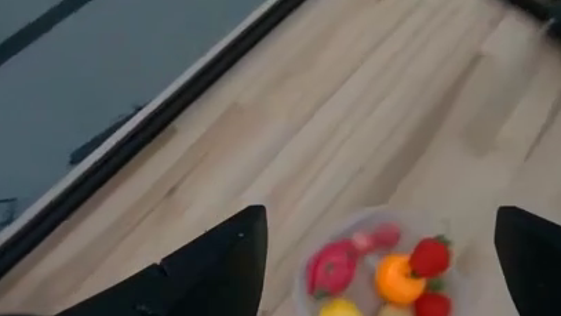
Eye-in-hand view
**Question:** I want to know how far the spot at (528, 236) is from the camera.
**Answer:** approx. 84 mm

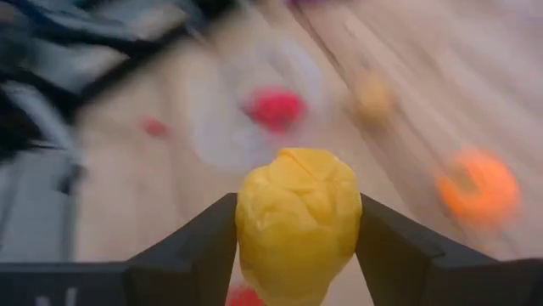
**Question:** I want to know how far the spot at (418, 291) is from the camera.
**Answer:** approx. 63 mm

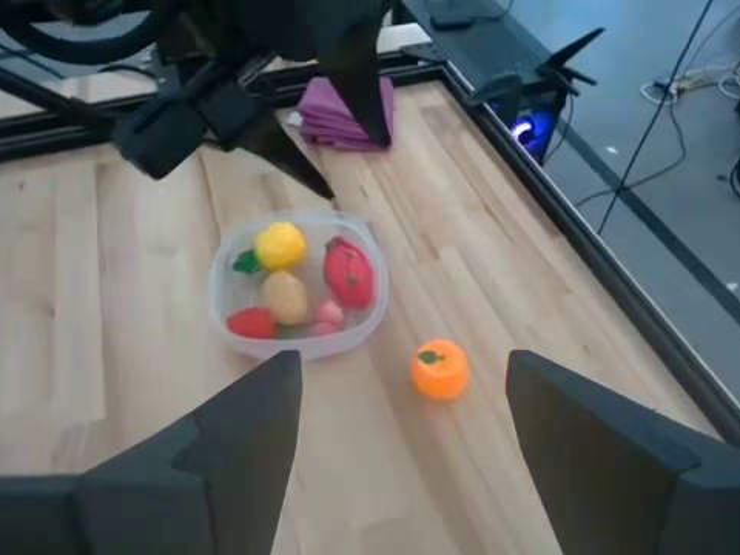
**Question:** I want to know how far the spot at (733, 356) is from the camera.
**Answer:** approx. 1471 mm

